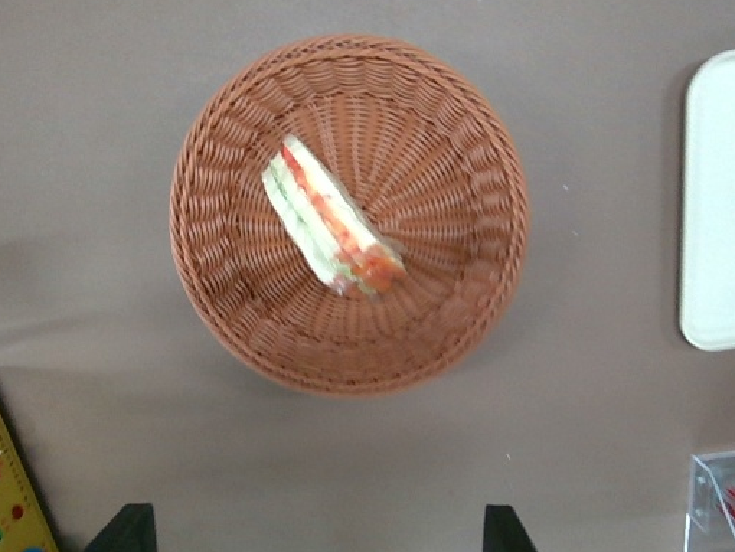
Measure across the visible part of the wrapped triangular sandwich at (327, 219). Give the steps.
Real size ≈ 5.1 cm
Endpoints: (297, 245), (352, 200)
Size in the image = √((352 − 297)² + (245 − 200)²) = 71 px
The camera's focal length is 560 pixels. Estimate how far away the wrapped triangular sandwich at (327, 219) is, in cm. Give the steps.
Distance = focal length × real size / size in the image = 560 × 5.1 / 71 = 40.2 cm
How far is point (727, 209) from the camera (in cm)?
50.8
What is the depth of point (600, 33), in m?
0.464
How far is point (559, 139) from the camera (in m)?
0.490
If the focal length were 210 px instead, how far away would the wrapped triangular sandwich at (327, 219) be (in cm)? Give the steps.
Distance = focal length × real size / size in the image = 210 × 5.1 / 71 = 15.1 cm
